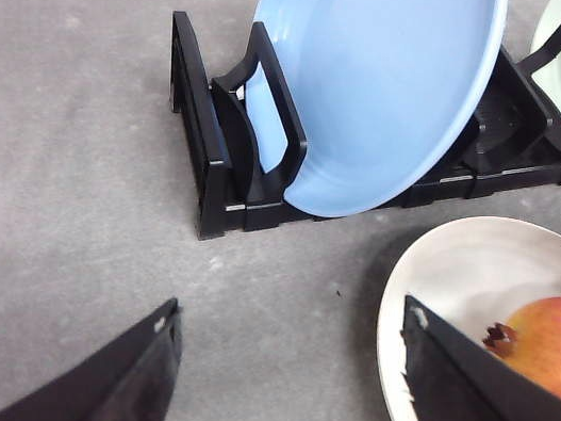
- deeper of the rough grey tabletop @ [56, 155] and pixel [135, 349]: rough grey tabletop @ [56, 155]
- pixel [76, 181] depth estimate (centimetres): 31.5
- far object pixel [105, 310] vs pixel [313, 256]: pixel [313, 256]
